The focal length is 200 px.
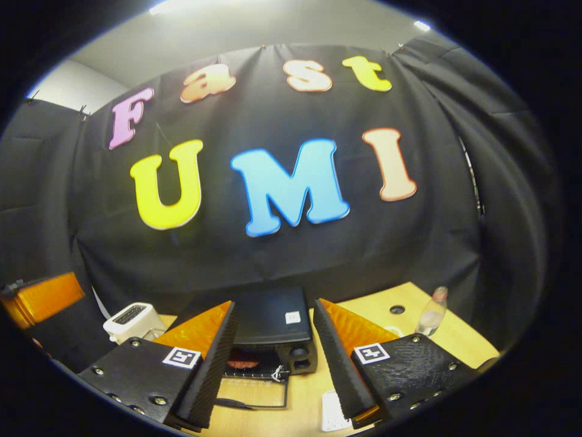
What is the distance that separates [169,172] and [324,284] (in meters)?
0.695

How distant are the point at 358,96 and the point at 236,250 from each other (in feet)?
2.686

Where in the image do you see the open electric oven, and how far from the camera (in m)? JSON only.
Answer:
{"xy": [274, 322], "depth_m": 0.365}

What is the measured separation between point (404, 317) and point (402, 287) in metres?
0.202

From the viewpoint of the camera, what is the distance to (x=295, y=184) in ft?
1.999

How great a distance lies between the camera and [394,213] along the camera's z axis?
63.9cm

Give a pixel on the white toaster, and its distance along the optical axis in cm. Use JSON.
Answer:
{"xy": [131, 320], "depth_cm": 36.8}

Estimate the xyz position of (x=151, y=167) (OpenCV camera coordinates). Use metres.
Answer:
(-0.489, -0.215, 0.542)

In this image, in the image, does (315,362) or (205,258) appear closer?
(315,362)

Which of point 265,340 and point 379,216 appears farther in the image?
point 379,216

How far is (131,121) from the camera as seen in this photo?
0.514 m

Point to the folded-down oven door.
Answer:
(253, 394)

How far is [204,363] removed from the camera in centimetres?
5.5

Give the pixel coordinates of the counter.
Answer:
(462,340)

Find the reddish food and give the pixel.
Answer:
[244, 363]

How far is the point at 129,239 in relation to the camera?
54.1 centimetres

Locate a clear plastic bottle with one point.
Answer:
(433, 315)

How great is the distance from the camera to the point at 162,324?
1.598 ft

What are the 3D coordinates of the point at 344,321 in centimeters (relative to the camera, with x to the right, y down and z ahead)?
(3.5, 7.2, 10.2)

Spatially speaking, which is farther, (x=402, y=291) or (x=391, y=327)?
(x=402, y=291)

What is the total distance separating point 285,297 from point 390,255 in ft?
1.402

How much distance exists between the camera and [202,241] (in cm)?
58.6

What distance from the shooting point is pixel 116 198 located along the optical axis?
20.21 inches
